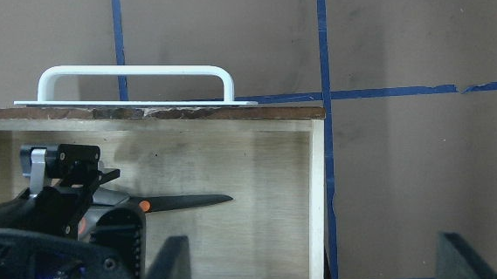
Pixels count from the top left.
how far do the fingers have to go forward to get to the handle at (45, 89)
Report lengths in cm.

19.5 centimetres.

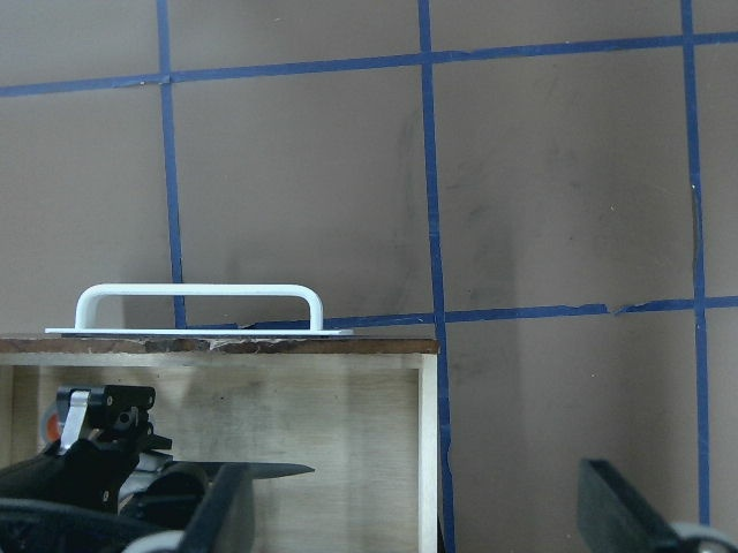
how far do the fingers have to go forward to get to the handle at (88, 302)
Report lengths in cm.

20.9 centimetres.

